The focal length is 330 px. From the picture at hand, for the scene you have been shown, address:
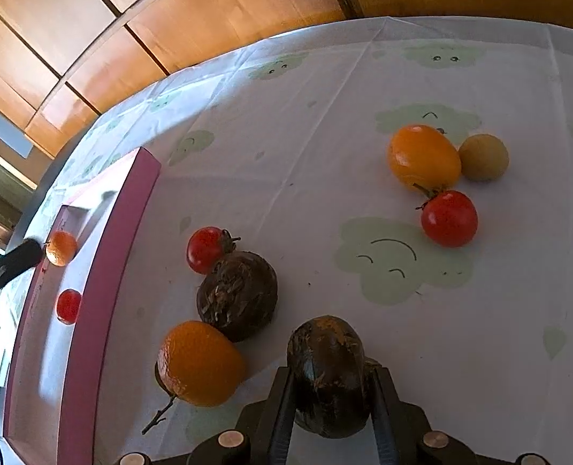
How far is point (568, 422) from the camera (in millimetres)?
74

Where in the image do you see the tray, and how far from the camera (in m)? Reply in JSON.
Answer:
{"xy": [114, 279], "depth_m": 0.231}

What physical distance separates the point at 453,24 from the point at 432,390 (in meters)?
0.31

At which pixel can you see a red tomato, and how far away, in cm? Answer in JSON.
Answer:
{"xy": [68, 305], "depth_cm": 23.4}

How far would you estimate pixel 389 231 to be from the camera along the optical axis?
0.519 feet

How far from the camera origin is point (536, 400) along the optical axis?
8.6cm

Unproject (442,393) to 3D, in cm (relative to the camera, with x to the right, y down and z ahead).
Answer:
(6.0, 6.2, 10.7)

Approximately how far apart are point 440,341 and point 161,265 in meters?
0.18

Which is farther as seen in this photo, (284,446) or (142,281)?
(142,281)

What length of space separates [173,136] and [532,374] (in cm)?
36.2

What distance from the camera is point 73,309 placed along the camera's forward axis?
236 mm

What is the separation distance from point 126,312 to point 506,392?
9.35 inches

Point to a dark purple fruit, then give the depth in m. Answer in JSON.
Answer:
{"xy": [329, 381], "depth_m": 0.095}

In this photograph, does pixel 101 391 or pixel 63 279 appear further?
pixel 63 279

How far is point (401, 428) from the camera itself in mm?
71

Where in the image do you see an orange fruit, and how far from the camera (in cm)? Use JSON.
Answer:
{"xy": [60, 247], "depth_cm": 29.6}

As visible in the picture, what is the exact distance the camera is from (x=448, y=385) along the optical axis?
4.24 inches

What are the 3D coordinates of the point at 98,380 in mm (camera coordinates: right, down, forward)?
(-141, 98, 193)

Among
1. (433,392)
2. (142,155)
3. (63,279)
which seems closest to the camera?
(433,392)

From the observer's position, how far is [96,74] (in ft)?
2.00

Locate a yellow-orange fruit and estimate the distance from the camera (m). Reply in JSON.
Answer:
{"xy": [424, 155], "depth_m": 0.143}

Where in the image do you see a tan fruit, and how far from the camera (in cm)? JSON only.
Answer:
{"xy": [483, 156], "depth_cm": 13.7}

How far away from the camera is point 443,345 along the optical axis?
0.384 feet
